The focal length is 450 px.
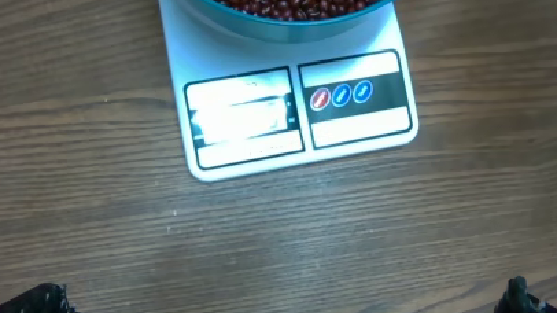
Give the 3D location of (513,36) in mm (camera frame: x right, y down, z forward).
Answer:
(175, -89, 325)

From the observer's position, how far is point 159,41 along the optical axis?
1.005ft

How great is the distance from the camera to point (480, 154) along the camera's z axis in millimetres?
309

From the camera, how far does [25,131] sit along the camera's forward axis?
0.291m

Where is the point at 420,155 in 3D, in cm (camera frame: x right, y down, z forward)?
(9.8, 0.0, 30.6)

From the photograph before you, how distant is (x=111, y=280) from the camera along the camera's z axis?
0.918 feet

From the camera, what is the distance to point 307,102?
288 millimetres

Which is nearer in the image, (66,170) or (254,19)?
(254,19)

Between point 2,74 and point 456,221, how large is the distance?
0.319 metres

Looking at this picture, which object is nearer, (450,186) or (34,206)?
(34,206)

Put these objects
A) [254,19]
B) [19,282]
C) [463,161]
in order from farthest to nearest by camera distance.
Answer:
[463,161]
[19,282]
[254,19]

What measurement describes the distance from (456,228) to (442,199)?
0.84 inches

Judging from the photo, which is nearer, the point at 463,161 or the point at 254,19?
the point at 254,19

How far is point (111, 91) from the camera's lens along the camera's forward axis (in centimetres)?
29.9

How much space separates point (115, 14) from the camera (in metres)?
0.307

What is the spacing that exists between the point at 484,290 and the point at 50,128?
0.306m

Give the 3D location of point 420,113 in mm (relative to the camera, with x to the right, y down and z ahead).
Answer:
(100, -30, 311)

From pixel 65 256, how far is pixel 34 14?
0.536ft

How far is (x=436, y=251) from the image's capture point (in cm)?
29.6

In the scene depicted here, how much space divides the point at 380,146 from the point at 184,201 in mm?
133

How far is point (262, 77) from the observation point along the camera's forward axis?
11.25 inches

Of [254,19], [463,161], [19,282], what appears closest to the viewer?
[254,19]

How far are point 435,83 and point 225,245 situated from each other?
184mm
